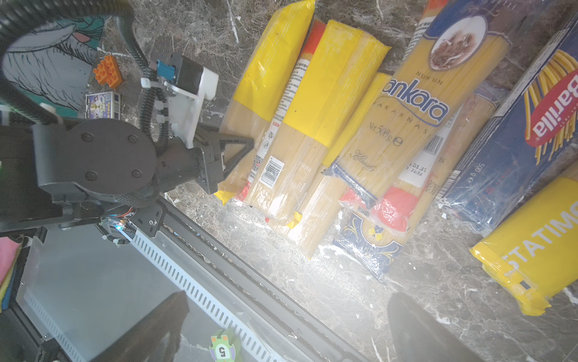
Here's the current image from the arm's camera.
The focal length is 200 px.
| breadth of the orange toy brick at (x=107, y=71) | 6.0cm. |
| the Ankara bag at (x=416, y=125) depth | 21.4cm. |
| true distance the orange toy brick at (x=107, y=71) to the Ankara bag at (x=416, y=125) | 62.3cm. |
